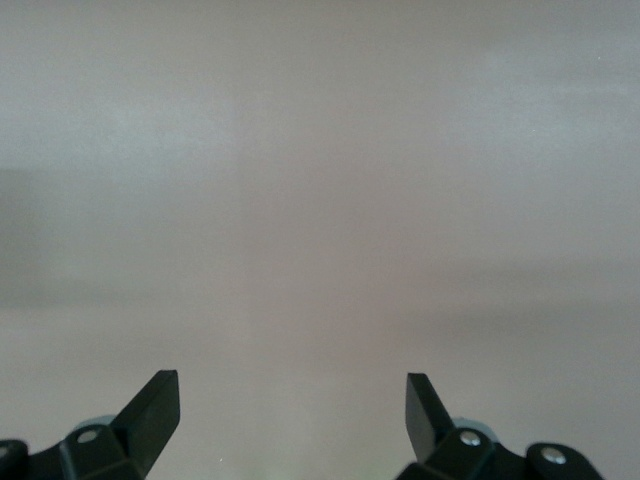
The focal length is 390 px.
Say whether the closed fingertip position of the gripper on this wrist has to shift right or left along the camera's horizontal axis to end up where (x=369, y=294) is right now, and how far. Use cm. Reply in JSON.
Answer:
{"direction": "right", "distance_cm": 8.3}

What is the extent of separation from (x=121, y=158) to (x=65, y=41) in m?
0.18

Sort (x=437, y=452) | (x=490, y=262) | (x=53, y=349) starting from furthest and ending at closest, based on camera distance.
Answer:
(x=53, y=349)
(x=490, y=262)
(x=437, y=452)

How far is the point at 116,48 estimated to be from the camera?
0.56 m

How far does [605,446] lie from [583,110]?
20.84 inches

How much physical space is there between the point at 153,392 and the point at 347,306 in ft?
1.58

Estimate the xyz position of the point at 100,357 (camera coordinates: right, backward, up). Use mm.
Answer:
(-361, -624, -189)

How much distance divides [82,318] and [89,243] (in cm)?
12.4

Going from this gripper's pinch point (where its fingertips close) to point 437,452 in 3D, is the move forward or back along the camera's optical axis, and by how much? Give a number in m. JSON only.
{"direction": "back", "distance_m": 0.062}

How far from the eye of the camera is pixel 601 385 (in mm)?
605

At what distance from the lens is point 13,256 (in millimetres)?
604

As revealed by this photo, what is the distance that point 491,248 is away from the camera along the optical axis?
580 mm

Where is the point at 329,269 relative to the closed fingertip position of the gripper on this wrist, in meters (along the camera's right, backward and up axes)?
(0.021, -0.429, 0.017)

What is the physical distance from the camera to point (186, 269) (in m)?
0.60

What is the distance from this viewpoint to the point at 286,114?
22.15 inches

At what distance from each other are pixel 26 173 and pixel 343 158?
1.587 ft

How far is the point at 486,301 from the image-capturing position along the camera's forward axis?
59.2 centimetres

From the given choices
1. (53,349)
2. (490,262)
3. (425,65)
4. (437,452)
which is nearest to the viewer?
(437,452)

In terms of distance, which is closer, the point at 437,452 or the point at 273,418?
the point at 437,452

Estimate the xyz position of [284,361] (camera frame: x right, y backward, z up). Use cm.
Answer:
(-6.1, -61.6, -19.1)

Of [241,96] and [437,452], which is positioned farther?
[241,96]

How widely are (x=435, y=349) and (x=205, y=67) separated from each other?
548 mm

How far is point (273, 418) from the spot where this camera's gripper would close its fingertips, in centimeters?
52.5

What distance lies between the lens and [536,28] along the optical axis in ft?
1.76

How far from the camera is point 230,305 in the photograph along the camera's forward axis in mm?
606

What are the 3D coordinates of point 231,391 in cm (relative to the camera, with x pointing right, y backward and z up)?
(-14.8, -62.6, -24.4)
